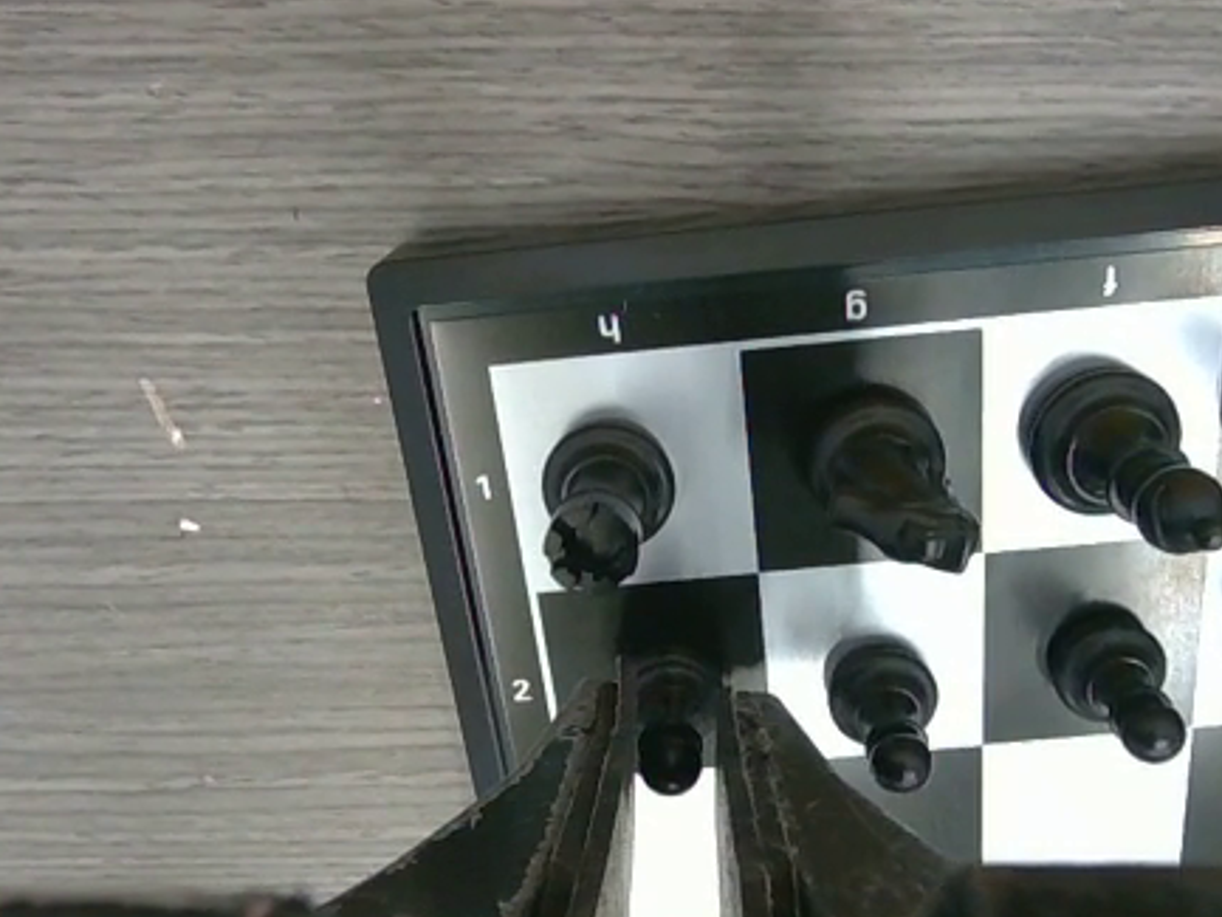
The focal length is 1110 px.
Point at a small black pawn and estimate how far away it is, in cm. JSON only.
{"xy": [1107, 667], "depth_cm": 15.1}
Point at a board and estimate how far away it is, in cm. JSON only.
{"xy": [706, 337], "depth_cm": 14.2}
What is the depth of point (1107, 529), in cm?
15.2
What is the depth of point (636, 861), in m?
0.175
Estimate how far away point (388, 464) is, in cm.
16.5
